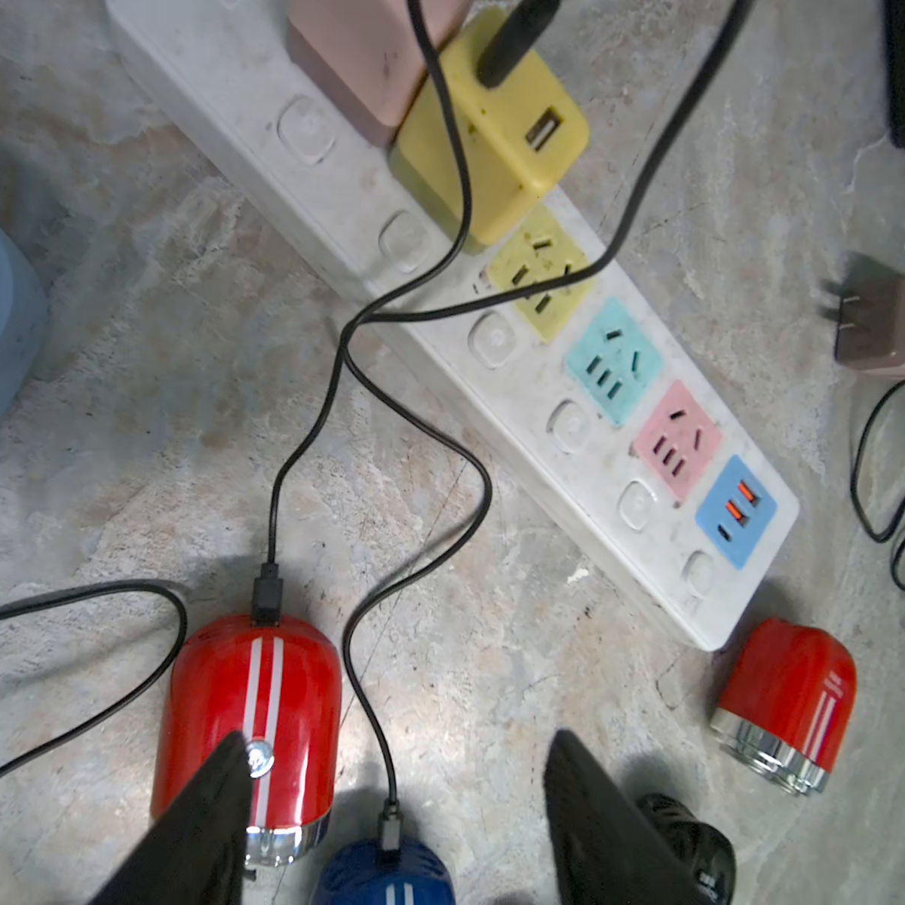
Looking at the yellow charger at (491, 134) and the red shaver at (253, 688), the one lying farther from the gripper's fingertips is the yellow charger.
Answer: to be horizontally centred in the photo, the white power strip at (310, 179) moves right.
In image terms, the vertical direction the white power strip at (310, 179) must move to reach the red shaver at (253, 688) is down.
